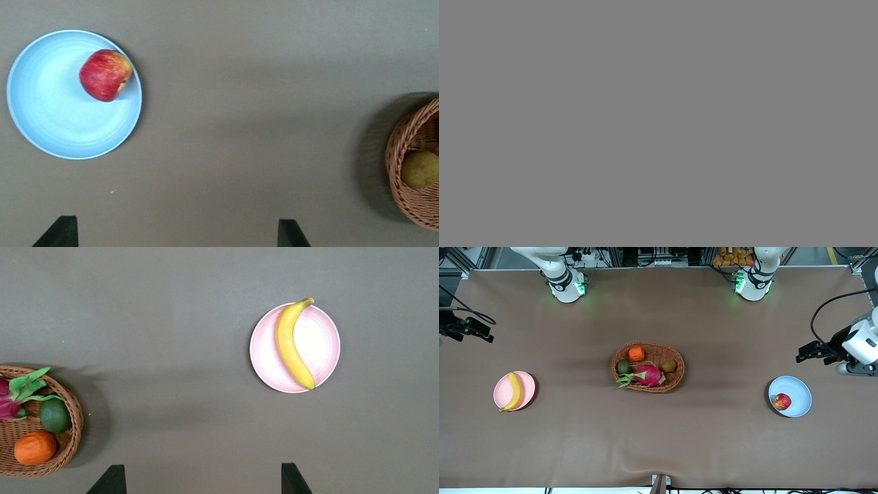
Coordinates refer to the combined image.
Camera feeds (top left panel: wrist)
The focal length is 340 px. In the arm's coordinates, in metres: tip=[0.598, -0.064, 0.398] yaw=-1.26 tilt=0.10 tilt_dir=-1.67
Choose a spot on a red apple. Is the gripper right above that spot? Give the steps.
Red apple: pixel (106, 73)
Going straight down, the gripper lands at: (170, 117)
Gap right in the image ≈ -0.087 m
Gap up in the image ≈ 0.074 m
Image right, in the arm's axes = (cos(yaw), sin(yaw)) = (cos(-1.26), sin(-1.26)) = (0.306, -0.952)
Image up, in the arm's axes = (-sin(yaw), cos(yaw)) = (0.952, 0.306)
Move = gap right · image right + gap up · image up = -0.087 · (0.306, -0.952) + 0.074 · (0.952, 0.306) = (0.044, 0.105) m
Goal = tip + move = (0.598, -0.064) + (0.044, 0.105) = (0.642, 0.041) m
Distance to move = √(0.044² + 0.105²) = 0.114 m
Lined up (within 0.02 m)? 0.114 ≥ 0.02, so no
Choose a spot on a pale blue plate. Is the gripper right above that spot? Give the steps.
Pale blue plate: pixel (57, 115)
Going straight down, the gripper lands at: (170, 117)
Gap right in the image ≈ -0.179 m
Gap up in the image ≈ 0.010 m
Image right, in the arm's axes = (cos(yaw), sin(yaw)) = (cos(-1.26), sin(-1.26)) = (0.306, -0.952)
Image up, in the arm's axes = (-sin(yaw), cos(yaw)) = (0.952, 0.306)
Move = gap right · image right + gap up · image up = -0.179 · (0.306, -0.952) + 0.010 · (0.952, 0.306) = (-0.045, 0.173) m
Goal = tip + move = (0.598, -0.064) + (-0.045, 0.173) = (0.553, 0.109) m
Distance to move = √((-0.045)² + 0.173²) = 0.179 m
Lined up (within 0.02 m)? 0.179 ≥ 0.02, so no
